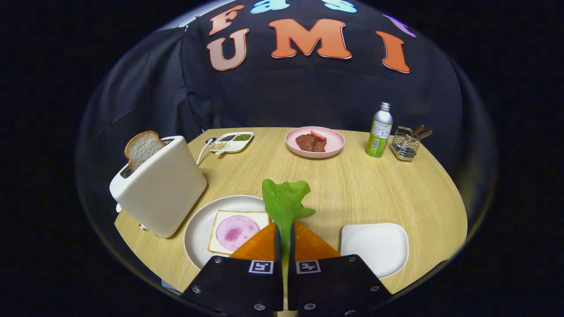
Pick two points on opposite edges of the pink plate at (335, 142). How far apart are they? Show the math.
Actual size ≈ 20.6 cm
Edge pixels: (285, 142), (344, 142)
Size in the image = 344 - 285 = 59 px
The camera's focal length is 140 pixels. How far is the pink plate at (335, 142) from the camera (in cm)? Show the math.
Depth = focal length · actual size / size in the image = 140 · 20.6 / 59 = 48.9 cm
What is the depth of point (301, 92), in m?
0.603
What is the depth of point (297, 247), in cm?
9.0
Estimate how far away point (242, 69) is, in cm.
57.8
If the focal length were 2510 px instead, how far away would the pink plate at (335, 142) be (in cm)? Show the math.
Depth = focal length · actual size / size in the image = 2510 · 20.6 / 59 = 876.4 cm
